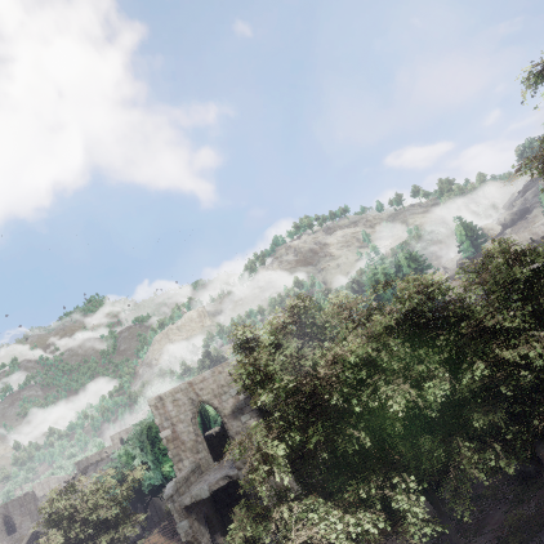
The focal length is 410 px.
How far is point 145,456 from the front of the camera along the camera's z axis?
3255 cm

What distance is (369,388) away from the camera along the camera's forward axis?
9887 mm

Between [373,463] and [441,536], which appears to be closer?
[373,463]

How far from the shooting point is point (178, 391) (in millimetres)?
24826

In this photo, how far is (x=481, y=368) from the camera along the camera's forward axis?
28.4 ft

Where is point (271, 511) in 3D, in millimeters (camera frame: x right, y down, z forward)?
(-65, 6947, 11476)

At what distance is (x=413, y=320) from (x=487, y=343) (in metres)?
1.87

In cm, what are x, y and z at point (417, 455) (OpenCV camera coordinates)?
(357, 467, 1031)

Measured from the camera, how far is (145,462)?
34198 millimetres

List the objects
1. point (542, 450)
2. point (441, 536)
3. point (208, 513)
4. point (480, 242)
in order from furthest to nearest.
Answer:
1. point (480, 242)
2. point (208, 513)
3. point (441, 536)
4. point (542, 450)

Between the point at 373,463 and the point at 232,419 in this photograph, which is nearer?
the point at 373,463

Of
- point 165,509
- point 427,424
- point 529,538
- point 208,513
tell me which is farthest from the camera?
point 165,509

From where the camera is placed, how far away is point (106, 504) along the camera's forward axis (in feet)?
75.1

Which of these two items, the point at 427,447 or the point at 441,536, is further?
the point at 441,536

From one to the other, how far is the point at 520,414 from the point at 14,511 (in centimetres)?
6663

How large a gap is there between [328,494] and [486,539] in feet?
23.7

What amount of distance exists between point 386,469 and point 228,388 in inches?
600

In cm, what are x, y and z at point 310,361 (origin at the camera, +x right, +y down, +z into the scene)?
(104, 267, 1183)

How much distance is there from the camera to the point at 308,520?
1082 centimetres

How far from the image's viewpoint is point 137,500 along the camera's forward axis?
36.5m

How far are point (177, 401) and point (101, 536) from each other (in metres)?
8.65

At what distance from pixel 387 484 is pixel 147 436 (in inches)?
1156

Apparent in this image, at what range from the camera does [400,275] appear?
52.0 meters
